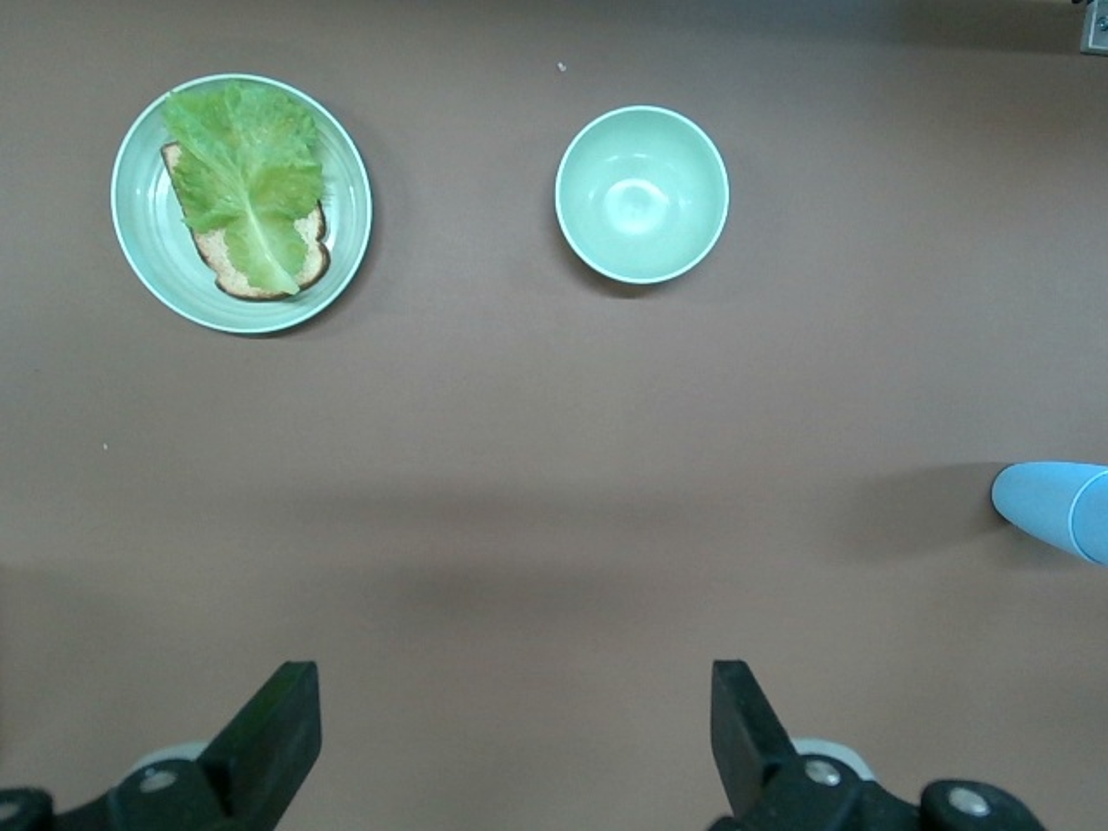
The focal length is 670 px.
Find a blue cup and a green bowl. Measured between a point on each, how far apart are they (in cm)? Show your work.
Blue cup: pixel (1056, 501), depth ≈ 53.5 cm
Green bowl: pixel (641, 186), depth ≈ 55.4 cm
Offset in the image plane ≈ 42.1 cm
Depth offset = 55.4 - 53.5 = 1.9 cm
Total distance = √(offset in the image plane² + depth offset²) = √(42.1² + 1.9²) = 42.1 cm
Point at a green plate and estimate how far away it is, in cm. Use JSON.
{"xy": [156, 241], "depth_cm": 53.3}
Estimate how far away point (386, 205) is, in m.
0.558
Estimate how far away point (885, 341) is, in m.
0.594
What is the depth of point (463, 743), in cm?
60.3
